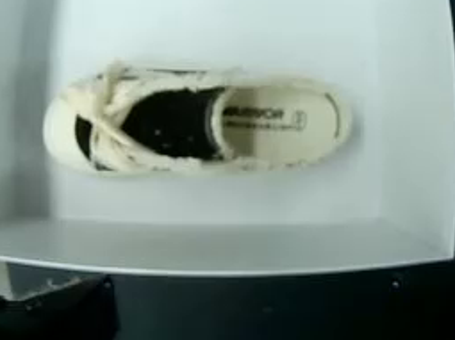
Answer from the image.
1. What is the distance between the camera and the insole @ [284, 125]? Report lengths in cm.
~31.6 cm.
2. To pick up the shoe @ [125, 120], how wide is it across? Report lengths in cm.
~7.1 cm.
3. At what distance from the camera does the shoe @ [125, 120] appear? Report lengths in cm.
~27.8 cm.
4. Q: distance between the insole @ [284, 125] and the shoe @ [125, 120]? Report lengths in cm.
~13.0 cm.
